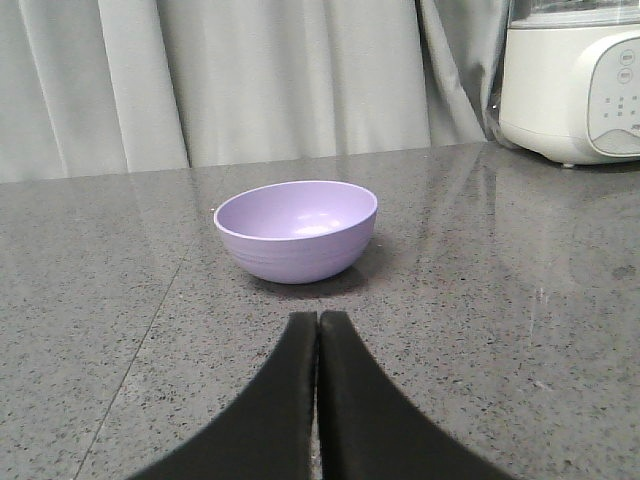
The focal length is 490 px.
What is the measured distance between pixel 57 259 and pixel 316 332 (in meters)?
0.465

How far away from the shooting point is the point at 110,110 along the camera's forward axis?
756 millimetres

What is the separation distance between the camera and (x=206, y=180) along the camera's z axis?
71.1cm

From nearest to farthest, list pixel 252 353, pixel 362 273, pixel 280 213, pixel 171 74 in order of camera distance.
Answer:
pixel 252 353 < pixel 362 273 < pixel 280 213 < pixel 171 74

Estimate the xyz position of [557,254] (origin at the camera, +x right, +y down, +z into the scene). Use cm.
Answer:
(19.7, 2.5, 41.9)

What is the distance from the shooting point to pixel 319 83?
0.756 metres

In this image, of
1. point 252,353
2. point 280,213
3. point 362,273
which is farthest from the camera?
point 280,213

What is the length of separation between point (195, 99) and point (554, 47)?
495 millimetres

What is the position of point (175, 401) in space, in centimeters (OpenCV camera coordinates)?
(-8.3, 10.2, 28.8)

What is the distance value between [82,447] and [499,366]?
233mm

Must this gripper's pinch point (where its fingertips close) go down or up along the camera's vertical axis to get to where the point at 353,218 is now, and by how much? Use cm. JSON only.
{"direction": "up", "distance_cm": 3.5}

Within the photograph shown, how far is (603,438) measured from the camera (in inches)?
9.49

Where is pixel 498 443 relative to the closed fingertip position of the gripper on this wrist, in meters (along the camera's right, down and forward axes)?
(0.086, 0.076, 0.122)

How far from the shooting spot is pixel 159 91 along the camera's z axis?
2.400ft

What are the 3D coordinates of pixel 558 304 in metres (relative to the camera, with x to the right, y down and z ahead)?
(0.165, 0.056, 0.350)

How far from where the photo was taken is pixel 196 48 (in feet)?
2.427

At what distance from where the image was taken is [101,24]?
2.356 ft

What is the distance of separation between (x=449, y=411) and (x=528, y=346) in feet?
0.256

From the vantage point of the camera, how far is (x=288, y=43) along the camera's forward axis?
28.89 inches

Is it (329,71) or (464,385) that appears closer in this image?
(464,385)

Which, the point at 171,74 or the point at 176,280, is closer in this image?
the point at 176,280

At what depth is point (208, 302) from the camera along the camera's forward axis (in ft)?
1.278

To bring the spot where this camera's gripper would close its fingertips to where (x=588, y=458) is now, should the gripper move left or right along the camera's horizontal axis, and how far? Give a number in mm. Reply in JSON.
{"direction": "right", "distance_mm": 123}

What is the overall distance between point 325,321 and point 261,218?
0.348 metres

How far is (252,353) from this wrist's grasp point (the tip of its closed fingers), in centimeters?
21.6

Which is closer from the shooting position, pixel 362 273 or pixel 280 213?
pixel 362 273

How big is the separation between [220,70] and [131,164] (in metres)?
0.201
